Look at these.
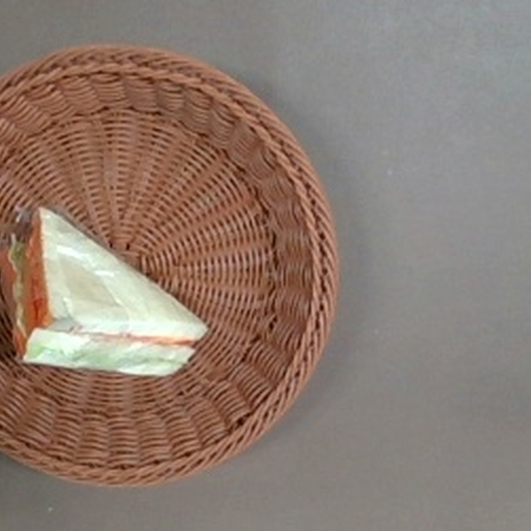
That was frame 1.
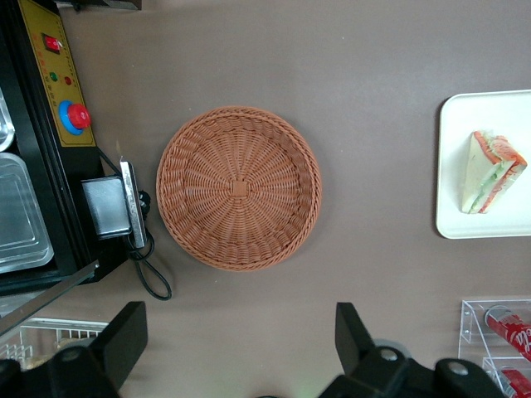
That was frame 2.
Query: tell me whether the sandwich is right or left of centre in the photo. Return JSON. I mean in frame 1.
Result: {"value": "left"}
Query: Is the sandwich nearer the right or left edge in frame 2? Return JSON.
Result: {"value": "right"}
